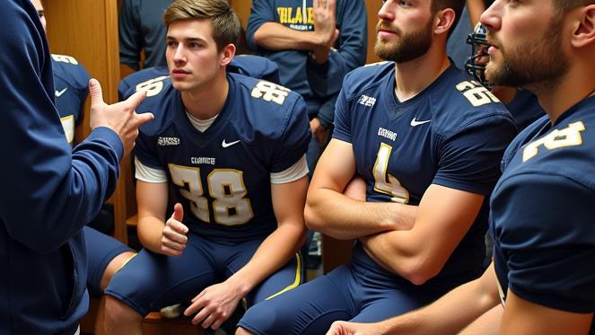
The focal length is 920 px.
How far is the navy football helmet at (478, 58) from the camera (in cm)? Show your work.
Edge pixels: (478, 22), (476, 82)
True size ≈ 17.7 cm
Size in the image = √((478 − 476)² + (82 − 22)²) = 60 px
Depth = focal length × true size ÷ size in the image = 920 × 17.7 ÷ 60 = 271.4 cm
